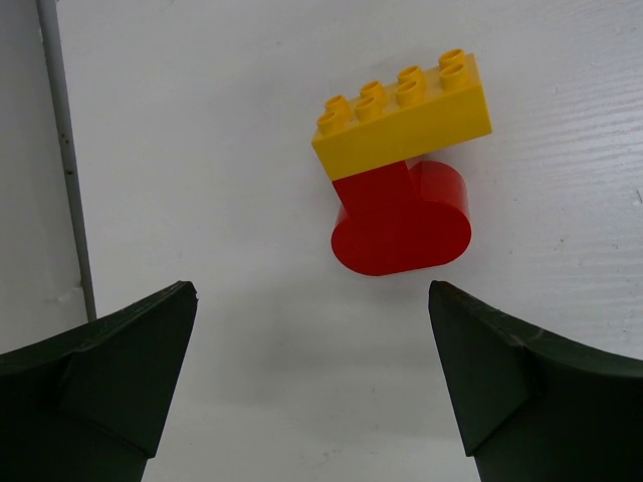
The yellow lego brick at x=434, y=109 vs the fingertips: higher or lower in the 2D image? The yellow lego brick at x=434, y=109 is higher in the 2D image.
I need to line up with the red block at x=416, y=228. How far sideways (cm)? It's 4.5 cm to the right.
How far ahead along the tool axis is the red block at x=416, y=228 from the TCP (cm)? That'd be 3.0 cm.
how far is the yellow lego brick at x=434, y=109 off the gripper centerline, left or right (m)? Close to 0.044 m to the right.
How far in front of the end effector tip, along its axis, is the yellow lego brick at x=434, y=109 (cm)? Roughly 3.9 cm.
